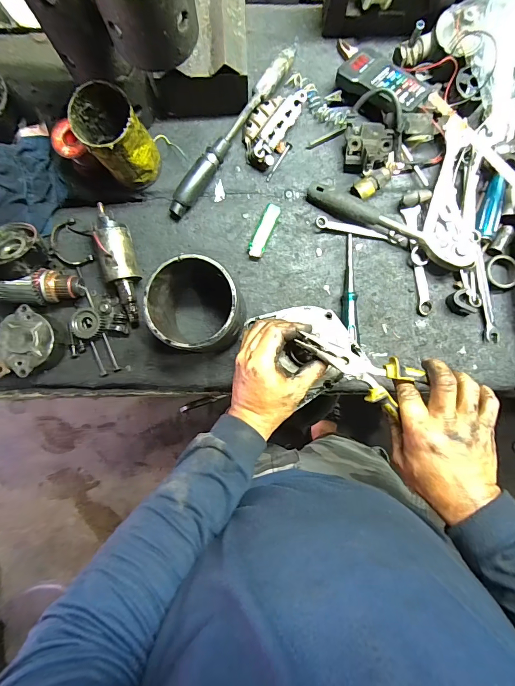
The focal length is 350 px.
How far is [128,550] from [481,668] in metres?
0.260

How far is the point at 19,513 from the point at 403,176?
1.628m

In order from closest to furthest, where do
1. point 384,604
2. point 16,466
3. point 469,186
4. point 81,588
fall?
point 384,604, point 81,588, point 469,186, point 16,466

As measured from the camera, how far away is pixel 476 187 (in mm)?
488

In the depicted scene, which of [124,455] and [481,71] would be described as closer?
[481,71]

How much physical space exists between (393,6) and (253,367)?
0.532m

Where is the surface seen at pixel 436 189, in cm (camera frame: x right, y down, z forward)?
(25.2, -21.7, 48.6)

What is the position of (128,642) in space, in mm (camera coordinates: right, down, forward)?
(-100, 233, 271)

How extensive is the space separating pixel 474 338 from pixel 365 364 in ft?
0.731

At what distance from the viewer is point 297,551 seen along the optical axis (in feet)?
0.833

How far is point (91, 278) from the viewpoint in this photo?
0.505m

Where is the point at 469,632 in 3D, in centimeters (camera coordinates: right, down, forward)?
(12.4, 16.9, 20.2)

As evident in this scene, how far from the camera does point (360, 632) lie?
199 millimetres

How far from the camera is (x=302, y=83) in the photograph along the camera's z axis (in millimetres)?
508

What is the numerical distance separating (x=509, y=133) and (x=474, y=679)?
0.614m

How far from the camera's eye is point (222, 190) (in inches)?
19.81

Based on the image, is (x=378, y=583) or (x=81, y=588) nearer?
(x=378, y=583)

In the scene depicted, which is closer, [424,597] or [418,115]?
[424,597]

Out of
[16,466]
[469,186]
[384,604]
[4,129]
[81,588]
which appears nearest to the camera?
[384,604]

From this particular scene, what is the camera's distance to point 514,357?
1.604 ft

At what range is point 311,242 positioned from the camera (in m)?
0.503

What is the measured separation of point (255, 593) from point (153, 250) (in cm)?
44.1

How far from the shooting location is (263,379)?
360 mm
